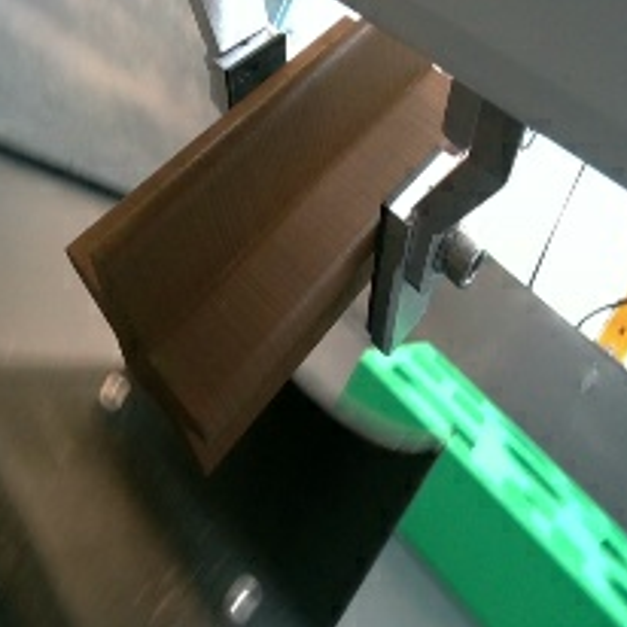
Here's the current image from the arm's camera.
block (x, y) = 254,238
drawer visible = No
